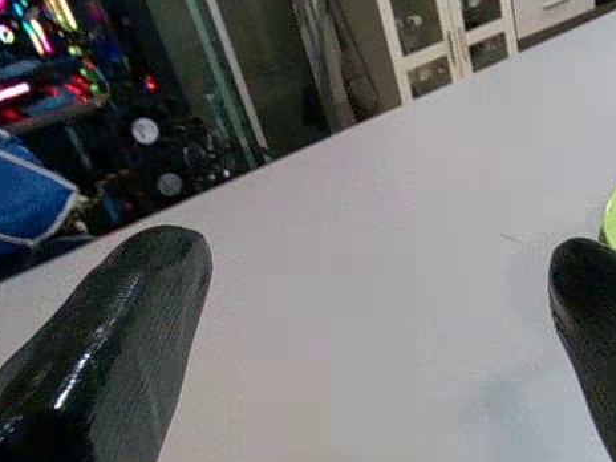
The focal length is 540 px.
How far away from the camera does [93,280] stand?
3.08 inches

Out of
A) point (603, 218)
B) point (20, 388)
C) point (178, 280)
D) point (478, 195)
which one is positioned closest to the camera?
point (20, 388)

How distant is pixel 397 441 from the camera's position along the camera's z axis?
268 millimetres

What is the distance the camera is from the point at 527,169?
0.482m

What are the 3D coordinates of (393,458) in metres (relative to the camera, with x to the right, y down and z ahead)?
(0.041, 0.109, 0.261)

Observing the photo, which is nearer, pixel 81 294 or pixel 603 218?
pixel 81 294

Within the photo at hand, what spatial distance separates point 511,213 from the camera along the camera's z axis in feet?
1.392

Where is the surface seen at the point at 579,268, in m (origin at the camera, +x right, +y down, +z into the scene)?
(0.045, 0.006, 0.088)

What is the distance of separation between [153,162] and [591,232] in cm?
78.5

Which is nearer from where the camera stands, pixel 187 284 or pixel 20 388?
pixel 20 388

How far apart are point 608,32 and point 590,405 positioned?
88.7 centimetres

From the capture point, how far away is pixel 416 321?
1.130 feet

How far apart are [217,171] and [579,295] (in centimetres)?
87.0

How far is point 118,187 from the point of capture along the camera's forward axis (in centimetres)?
96.0

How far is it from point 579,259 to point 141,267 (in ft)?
0.232

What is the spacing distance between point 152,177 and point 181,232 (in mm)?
932

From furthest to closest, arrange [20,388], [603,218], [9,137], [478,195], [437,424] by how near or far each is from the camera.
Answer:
[9,137]
[478,195]
[603,218]
[437,424]
[20,388]

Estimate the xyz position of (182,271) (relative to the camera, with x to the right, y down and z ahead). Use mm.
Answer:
(-20, 7, 90)

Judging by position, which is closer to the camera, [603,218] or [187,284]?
[187,284]

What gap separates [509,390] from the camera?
0.273 meters

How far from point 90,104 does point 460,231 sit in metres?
0.768

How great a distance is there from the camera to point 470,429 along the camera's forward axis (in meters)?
0.261

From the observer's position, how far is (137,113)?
3.180 ft
